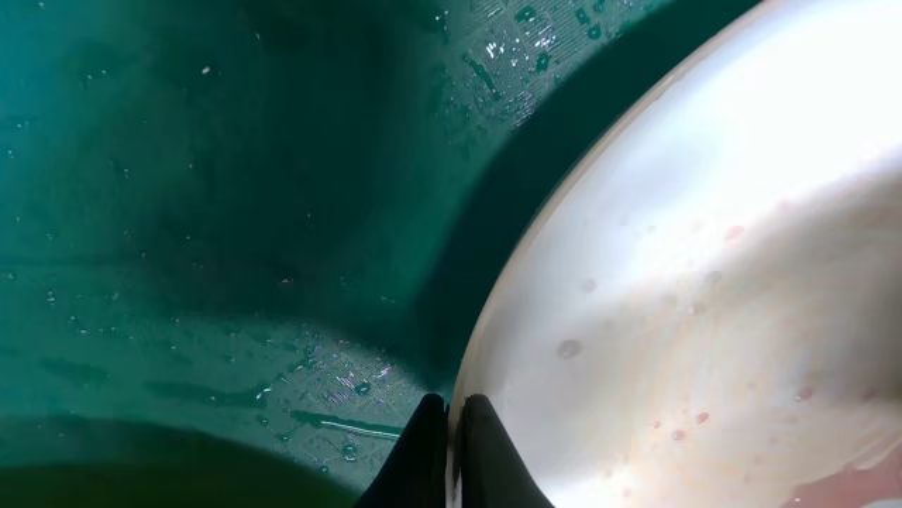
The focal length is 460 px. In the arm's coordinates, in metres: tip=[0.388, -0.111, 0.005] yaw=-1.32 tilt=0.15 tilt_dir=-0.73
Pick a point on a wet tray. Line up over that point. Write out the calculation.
Wet tray: pixel (212, 212)
Going straight down, the gripper lands at: (444, 387)
Error right in the picture ≈ -0.043 m
Error up in the picture ≈ 0.043 m
Picture right, in the arm's axes = (cos(yaw), sin(yaw)) = (cos(-1.32), sin(-1.32)) = (0.248, -0.969)
Picture up, in the arm's axes = (-sin(yaw), cos(yaw)) = (0.969, 0.248)
Move = error right · picture right + error up · picture up = -0.043 · (0.248, -0.969) + 0.043 · (0.969, 0.248) = (0.031, 0.052) m
Goal = tip + move = (0.388, -0.111) + (0.031, 0.052) = (0.419, -0.059) m
Distance to move = √(0.031² + 0.052²) = 0.061 m
Lined up before the move (within 0.02 m)? 0.061 ≥ 0.02, so no
